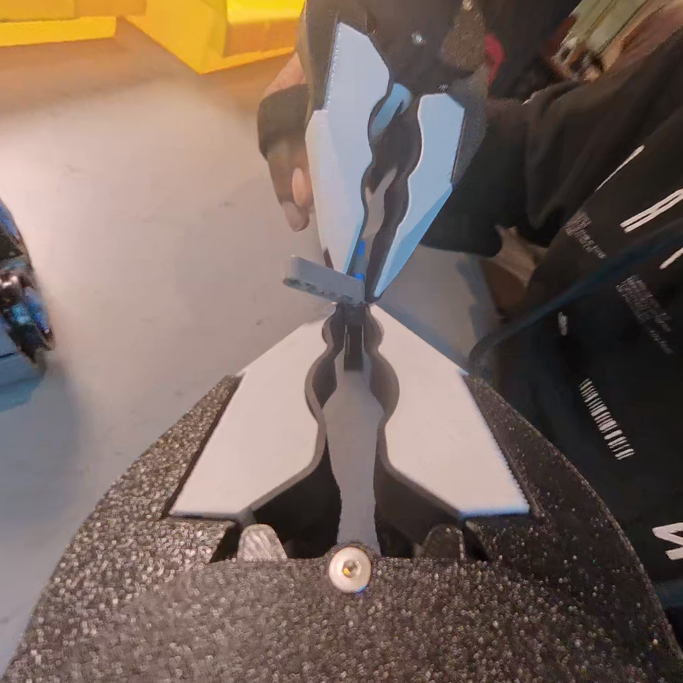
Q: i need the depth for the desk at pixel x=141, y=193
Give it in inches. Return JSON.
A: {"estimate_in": 8.6}
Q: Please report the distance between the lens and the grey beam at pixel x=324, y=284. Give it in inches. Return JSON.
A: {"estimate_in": 4.7}
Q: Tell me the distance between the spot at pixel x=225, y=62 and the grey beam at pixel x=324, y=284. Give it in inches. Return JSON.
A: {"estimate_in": 13.1}
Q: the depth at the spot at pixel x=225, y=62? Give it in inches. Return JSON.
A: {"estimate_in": 13.2}
